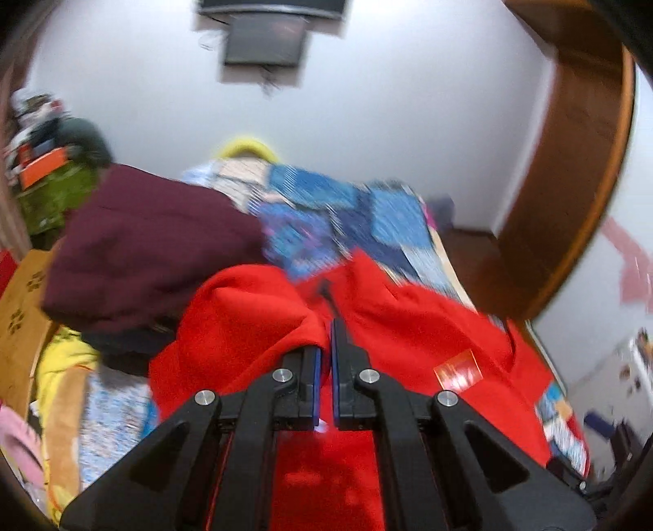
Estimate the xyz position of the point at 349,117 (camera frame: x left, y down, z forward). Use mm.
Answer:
(-127, -786, 1186)

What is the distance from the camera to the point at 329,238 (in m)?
0.48

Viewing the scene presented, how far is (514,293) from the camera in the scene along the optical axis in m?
1.44

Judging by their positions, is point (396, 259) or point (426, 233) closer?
point (396, 259)

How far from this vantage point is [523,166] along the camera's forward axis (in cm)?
149.9

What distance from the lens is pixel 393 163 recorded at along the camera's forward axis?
1.41 metres

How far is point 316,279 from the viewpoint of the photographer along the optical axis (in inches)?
15.18

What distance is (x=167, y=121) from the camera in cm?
96.1

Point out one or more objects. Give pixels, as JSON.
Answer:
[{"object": "red jacket", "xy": [253, 310]}]

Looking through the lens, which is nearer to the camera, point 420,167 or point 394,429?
point 394,429

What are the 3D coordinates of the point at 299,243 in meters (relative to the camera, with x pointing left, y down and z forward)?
(0.050, -0.038, 0.465)

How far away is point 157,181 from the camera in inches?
11.59

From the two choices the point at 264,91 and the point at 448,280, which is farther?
the point at 264,91

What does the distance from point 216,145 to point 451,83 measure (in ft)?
4.60

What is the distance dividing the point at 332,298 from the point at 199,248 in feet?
0.66

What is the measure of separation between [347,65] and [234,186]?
0.99 m

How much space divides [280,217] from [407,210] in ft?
1.28

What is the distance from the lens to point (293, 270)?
42.2 centimetres
